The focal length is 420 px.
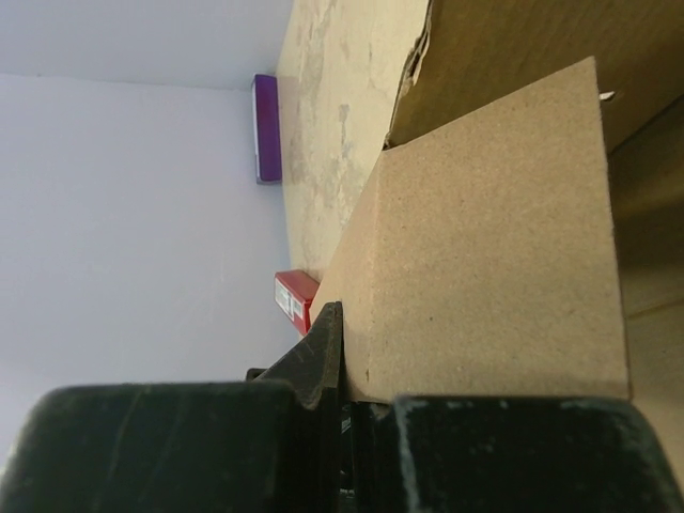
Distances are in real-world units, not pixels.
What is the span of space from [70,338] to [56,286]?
84 millimetres

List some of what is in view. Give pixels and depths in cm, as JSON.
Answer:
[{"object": "red packet", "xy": [294, 300], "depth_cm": 53.2}, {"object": "paper box", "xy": [482, 246], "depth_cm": 7.8}, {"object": "purple box", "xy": [267, 128], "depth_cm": 74.7}, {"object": "table", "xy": [322, 108], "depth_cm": 50.0}]

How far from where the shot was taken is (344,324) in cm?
11.8

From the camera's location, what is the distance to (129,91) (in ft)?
2.416

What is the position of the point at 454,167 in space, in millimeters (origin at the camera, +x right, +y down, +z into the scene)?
(22, -20, 87)

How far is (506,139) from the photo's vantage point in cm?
8.2

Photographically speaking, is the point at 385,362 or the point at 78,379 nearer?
the point at 385,362

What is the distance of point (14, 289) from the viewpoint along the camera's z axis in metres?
0.642

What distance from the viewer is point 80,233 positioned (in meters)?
0.681

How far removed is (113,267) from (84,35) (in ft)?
1.158

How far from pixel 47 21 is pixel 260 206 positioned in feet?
1.313

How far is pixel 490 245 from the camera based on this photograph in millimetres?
77

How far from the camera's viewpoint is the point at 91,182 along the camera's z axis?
0.697 m

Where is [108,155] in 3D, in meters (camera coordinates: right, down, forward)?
(-0.413, -0.184, 0.711)

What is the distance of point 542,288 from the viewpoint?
7.0 cm

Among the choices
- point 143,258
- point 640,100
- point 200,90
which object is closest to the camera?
point 640,100

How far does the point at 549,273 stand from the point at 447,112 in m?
0.052

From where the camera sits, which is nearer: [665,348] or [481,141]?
[481,141]
